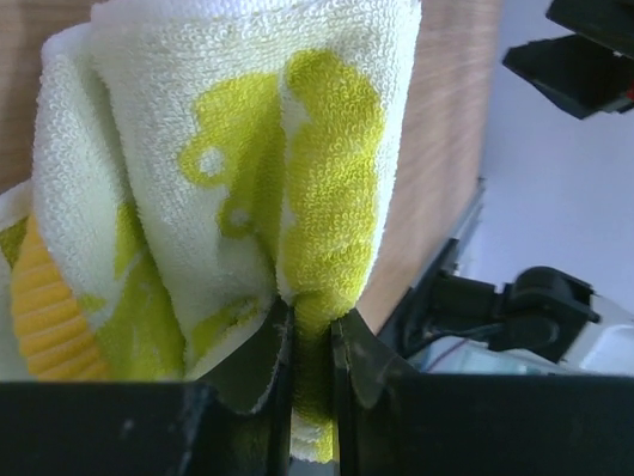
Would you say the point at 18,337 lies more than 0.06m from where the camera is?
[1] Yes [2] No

1

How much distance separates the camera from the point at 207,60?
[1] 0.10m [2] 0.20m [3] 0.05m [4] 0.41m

1

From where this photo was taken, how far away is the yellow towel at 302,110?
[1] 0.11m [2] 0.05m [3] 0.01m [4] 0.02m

1

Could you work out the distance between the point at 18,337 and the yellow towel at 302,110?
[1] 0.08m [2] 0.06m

1

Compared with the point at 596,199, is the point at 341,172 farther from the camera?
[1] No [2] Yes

1

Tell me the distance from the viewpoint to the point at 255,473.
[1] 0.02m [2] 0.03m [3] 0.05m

3

